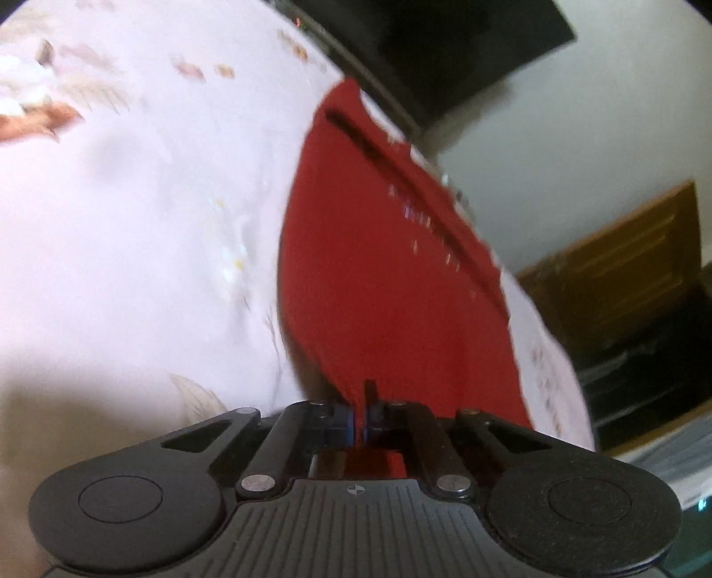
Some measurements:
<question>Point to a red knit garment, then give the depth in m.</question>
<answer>(392, 276), 0.247 metres</answer>
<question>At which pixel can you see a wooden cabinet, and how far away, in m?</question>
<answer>(623, 289), 1.391 metres</answer>
